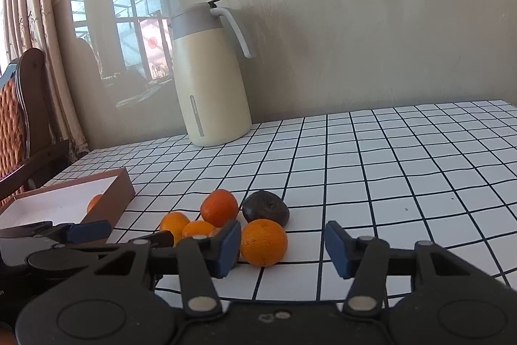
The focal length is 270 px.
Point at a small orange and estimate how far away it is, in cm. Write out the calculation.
Position in the image: (264, 241)
Opposite edges: (263, 219), (263, 266)
Apparent size = 266 - 219 = 47 px
True size ≈ 3.8 cm
Distance from the camera = focal length × true size / apparent size = 270 × 3.8 / 47 = 21.8 cm
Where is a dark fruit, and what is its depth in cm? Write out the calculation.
Position in the image: (262, 204)
Opposite edges: (243, 204), (289, 210)
Apparent size = √((289 - 243)² + (210 - 204)²) = 46 px
True size ≈ 4.4 cm
Distance from the camera = focal length × true size / apparent size = 270 × 4.4 / 46 = 25.8 cm
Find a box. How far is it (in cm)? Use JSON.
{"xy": [62, 203], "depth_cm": 36.5}
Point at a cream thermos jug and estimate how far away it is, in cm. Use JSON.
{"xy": [208, 76], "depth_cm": 45.5}
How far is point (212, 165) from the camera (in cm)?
42.3
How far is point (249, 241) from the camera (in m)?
0.200
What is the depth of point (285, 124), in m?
0.543
